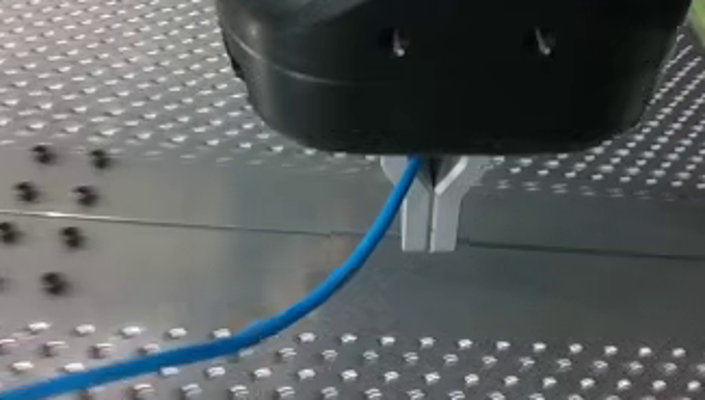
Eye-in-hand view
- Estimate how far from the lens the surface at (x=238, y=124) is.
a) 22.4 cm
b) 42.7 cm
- b
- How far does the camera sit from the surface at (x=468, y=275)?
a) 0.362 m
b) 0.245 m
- a
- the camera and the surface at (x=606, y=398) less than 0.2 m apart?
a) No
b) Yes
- a
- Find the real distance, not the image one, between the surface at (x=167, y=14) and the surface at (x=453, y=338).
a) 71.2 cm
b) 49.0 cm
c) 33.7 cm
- c
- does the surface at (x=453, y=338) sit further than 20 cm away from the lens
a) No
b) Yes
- b
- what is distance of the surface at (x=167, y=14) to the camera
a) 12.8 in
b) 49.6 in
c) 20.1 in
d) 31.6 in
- c
